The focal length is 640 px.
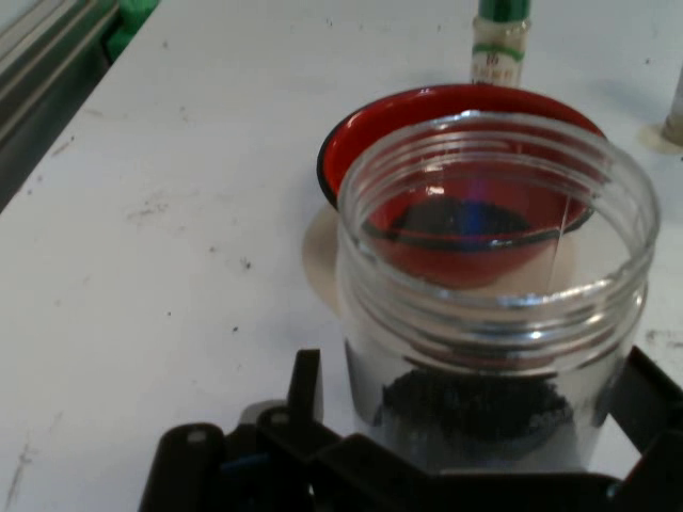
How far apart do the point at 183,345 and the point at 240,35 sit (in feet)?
1.306

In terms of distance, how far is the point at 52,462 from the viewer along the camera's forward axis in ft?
0.991

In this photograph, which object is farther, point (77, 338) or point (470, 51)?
point (470, 51)

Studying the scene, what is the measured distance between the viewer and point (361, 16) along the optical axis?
0.649 m

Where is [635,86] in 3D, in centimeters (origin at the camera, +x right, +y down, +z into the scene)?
(22.5, -13.0, 49.9)

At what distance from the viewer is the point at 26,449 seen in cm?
30.9

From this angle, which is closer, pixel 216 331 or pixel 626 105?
pixel 216 331

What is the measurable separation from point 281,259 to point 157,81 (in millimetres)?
281

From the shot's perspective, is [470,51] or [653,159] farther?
[470,51]

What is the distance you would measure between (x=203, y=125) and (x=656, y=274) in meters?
0.347

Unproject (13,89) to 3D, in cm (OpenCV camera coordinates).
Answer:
(-33.7, -17.2, 66.9)

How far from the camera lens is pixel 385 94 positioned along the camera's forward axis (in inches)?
20.89

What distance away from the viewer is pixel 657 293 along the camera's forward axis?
342 mm

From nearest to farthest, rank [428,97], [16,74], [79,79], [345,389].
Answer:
[345,389], [428,97], [16,74], [79,79]

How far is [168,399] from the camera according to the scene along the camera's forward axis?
32.2 centimetres

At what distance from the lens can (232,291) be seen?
0.374 meters

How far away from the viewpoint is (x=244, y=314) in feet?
1.182

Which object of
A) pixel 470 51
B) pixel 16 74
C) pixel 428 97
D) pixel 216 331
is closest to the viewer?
pixel 216 331

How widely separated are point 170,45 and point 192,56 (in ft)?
0.122

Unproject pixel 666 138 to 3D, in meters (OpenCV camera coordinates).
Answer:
(0.222, -0.081, 0.445)

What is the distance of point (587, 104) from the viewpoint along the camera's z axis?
488 millimetres

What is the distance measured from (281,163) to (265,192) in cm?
3.5

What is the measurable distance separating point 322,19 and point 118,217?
0.329 metres
